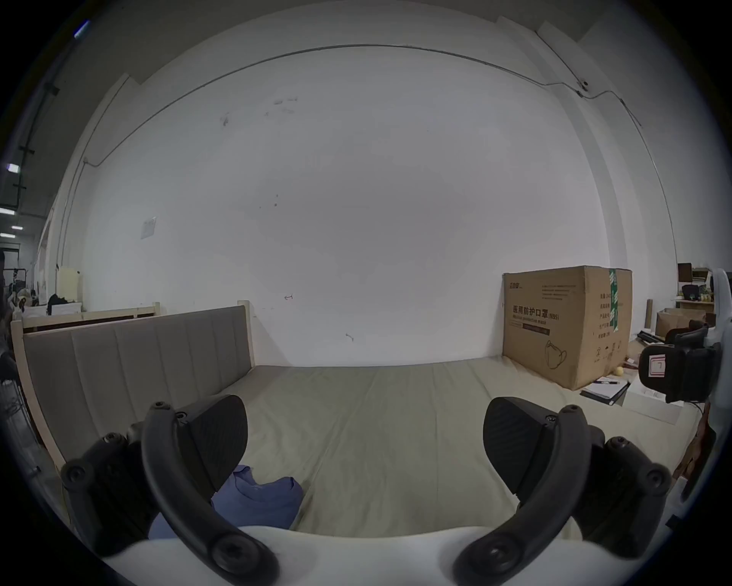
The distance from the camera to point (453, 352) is 115.7 cm.
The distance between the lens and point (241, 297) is 116.3 cm.
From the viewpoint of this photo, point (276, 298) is 116.2 cm away.
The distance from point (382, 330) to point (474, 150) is 130.3 cm.
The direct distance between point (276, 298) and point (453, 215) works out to 111.7 cm.
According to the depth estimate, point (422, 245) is 114.8 cm from the camera.
